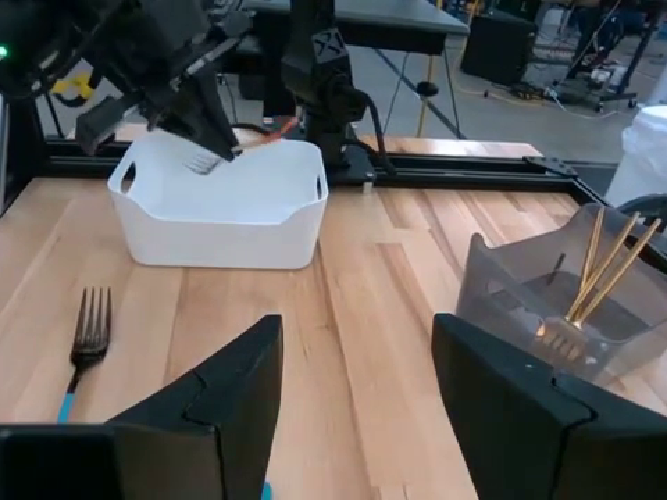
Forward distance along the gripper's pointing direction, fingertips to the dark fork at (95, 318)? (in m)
0.226 meters.
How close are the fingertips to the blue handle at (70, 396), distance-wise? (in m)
0.282 meters.
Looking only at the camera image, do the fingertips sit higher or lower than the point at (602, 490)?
Higher.
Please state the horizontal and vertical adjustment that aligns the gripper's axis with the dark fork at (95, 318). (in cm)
Left 19.5 centimeters, down 12.3 centimeters.
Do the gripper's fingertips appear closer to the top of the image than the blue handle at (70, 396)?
Yes.
